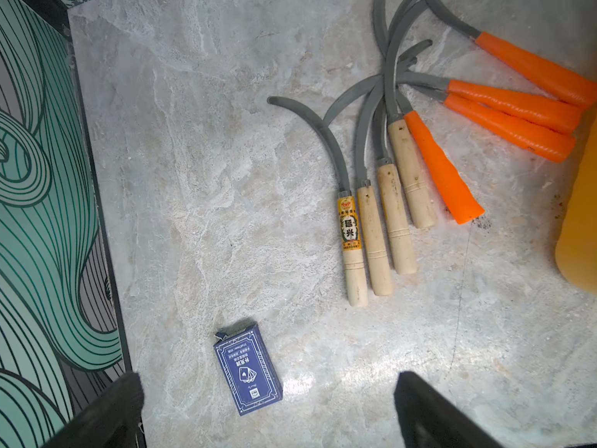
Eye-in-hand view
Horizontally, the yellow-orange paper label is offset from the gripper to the right.
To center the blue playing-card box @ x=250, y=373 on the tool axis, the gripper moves 2.2 centimetres to the left and 21.0 centimetres down.
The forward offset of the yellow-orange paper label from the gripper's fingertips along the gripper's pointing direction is 23.8 centimetres.
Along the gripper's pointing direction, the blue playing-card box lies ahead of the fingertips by 15.9 centimetres.
